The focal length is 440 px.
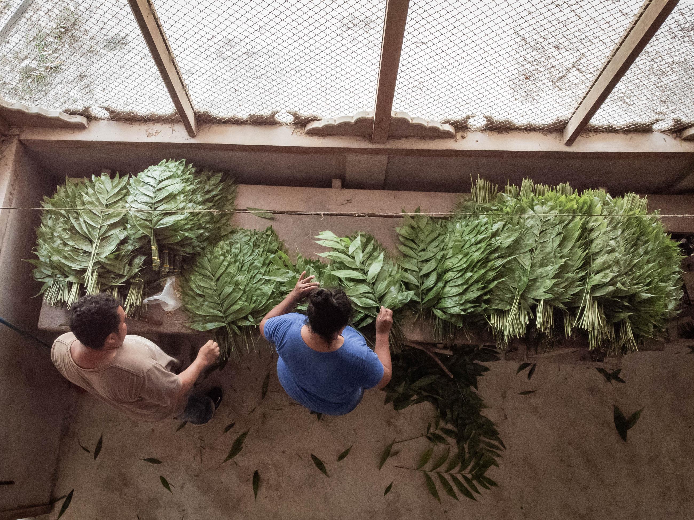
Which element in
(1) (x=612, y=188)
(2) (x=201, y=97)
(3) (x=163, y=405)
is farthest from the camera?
(1) (x=612, y=188)

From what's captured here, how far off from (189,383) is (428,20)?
1874 millimetres

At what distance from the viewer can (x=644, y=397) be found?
2824 millimetres

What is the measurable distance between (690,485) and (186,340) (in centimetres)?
325

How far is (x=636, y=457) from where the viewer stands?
2.71 meters

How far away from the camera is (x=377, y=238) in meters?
2.40

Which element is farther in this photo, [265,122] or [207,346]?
[265,122]

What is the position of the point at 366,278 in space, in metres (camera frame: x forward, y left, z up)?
(2.10, -0.09, -0.09)

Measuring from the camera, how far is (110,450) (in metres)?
2.68

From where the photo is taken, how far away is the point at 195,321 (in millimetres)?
2133

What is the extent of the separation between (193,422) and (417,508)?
140 cm

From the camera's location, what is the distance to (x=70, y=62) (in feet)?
7.06

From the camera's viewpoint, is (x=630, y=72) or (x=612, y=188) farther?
(x=612, y=188)

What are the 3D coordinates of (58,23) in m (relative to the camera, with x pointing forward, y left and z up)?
(1.99, 1.30, 1.07)

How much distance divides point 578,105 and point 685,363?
6.25 ft

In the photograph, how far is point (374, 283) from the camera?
2107 mm

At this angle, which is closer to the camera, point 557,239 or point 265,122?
point 557,239

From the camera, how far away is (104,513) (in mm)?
2582

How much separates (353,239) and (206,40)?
1.15 m

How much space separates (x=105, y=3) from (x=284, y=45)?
772 millimetres

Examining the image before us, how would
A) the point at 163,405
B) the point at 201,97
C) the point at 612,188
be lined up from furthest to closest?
the point at 612,188, the point at 201,97, the point at 163,405

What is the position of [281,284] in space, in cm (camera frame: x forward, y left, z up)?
(214, 32, -12)

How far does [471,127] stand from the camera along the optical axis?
242cm
